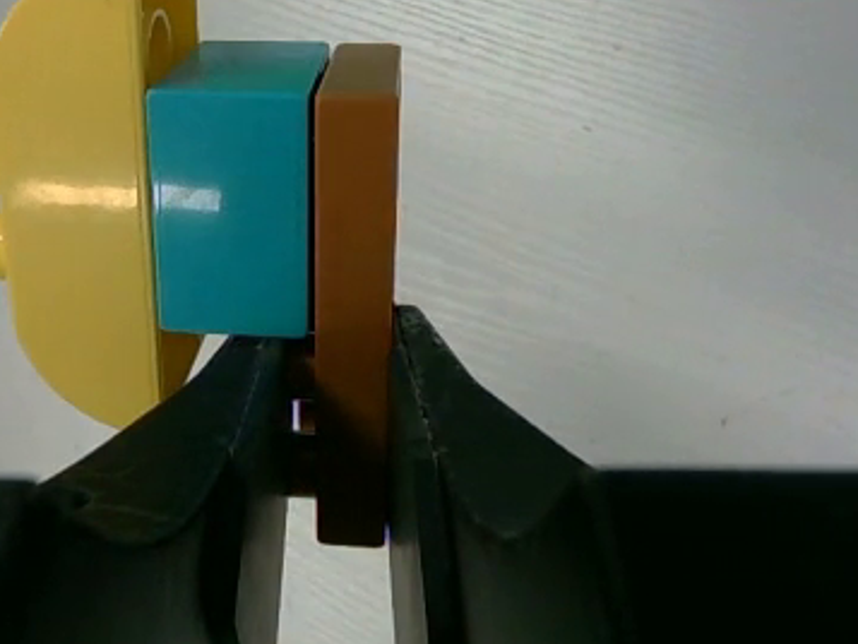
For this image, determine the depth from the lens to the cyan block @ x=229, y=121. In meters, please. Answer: 0.109
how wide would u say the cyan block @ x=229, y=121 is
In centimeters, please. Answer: 1.8
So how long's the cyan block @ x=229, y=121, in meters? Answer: 0.038
